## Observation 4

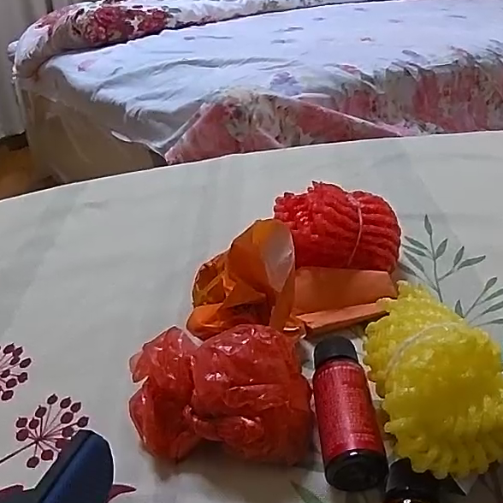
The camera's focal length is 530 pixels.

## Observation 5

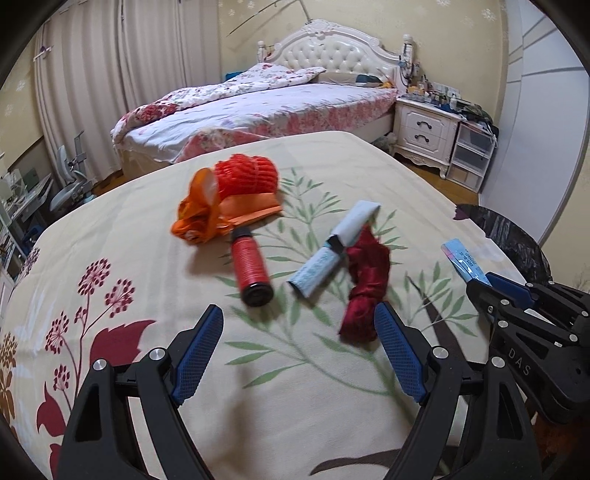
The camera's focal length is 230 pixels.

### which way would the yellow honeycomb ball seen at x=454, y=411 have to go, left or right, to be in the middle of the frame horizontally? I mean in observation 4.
left

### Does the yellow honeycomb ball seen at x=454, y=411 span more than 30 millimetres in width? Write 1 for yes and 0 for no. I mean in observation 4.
1

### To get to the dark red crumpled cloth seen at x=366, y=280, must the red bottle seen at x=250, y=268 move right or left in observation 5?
right

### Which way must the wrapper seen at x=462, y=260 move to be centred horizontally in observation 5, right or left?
left

